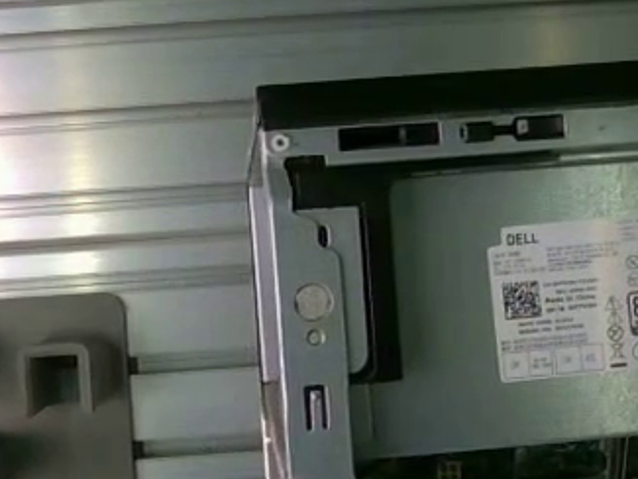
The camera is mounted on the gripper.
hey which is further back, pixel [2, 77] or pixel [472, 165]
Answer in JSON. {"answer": "pixel [2, 77]"}
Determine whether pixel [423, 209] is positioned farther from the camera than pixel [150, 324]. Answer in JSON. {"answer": false}
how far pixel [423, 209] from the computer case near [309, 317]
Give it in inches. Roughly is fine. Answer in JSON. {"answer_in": 2}
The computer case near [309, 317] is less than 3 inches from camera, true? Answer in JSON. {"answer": false}
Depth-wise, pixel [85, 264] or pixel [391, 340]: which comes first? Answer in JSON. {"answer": "pixel [391, 340]"}
